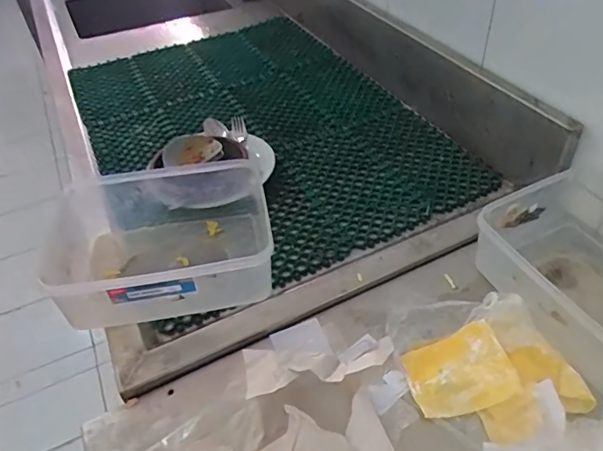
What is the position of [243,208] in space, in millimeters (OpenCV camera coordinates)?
(-94, -28, 811)

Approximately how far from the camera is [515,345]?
579mm

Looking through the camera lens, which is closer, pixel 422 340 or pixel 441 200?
pixel 422 340

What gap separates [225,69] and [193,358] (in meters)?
0.790

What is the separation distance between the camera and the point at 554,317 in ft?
1.834

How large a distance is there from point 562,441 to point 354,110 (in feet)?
2.337

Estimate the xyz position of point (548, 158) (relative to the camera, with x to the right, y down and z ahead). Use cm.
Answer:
(36.5, -9.9, 70.7)

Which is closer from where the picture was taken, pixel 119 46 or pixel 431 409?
pixel 431 409

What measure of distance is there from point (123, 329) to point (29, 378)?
1182mm

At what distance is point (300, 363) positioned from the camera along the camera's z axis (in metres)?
0.562

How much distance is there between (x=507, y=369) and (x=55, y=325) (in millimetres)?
1612

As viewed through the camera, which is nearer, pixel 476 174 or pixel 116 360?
pixel 116 360

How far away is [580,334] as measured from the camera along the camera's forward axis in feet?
1.782

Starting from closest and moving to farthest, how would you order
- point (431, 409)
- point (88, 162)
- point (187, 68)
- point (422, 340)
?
point (431, 409) < point (422, 340) < point (88, 162) < point (187, 68)

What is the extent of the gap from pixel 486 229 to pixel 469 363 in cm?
17.5

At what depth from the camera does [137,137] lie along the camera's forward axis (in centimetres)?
101.9

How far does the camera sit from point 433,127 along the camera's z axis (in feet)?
3.086

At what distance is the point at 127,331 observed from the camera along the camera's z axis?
653mm

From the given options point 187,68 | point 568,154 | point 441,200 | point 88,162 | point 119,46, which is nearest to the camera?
point 568,154

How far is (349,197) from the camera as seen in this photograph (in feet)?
2.702

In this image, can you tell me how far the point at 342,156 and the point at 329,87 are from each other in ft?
0.912

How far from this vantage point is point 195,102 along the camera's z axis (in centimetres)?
109.4

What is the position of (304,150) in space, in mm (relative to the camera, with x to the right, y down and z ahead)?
(7, -142, 924)
